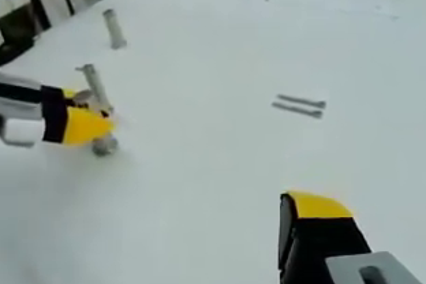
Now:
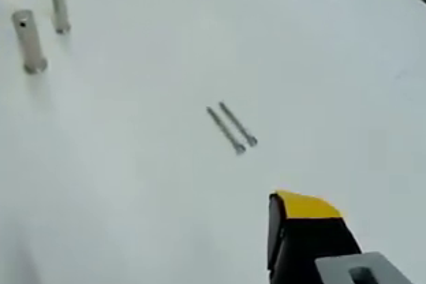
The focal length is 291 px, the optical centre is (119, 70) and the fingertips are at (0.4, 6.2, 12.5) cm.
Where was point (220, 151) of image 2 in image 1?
[306, 123]
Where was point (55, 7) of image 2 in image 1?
[96, 90]
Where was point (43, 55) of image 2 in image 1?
[109, 134]
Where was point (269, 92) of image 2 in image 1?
[305, 69]
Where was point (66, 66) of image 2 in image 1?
[133, 138]
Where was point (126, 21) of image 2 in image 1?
[158, 81]
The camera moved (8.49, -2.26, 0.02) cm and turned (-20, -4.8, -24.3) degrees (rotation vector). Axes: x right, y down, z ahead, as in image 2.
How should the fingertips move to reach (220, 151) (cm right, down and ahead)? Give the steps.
Match in image 1: (306, 123)
Lens distortion: too large to triangulate
Depth ≈ 21.9 cm
Right of the camera ≈ 8.2 cm
Down from the camera ≈ 6.5 cm
Offset = (right, down, depth) - fingertips = (8.2, 6.5, 21.9) - (0.4, 6.2, 12.5) = (7.8, 0.3, 9.4) cm
Would closing now pinch that exact spot? no
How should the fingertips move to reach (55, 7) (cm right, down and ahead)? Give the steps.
Match in image 1: (96, 90)
Lens distortion: small
Without the rotation = (96, 90) rotated by (20, 4.8, 24.3) degrees = (135, -17)
Parallax in x = 135 - 55 = 80 px
Pixels from centre = 135 - 119 = 16 px
Depth = (focal length * move right - pixels from centre * move ahead) / parallax = (291 * 8.49 - 16 * 0.02) / 80 = (2470.59 - 0.32) / 80 = 2470.27 / 80 = 30.9 cm
Right of the camera ≈ -7.0 cm
Down from the camera ≈ -6.9 cm
Offset = (right, down, depth) - fingertips = (-7.0, -6.9, 30.9) - (0.4, 6.2, 12.5) = (-7.4, -13.1, 18.4) cm
Would closing now pinch that exact spot? no
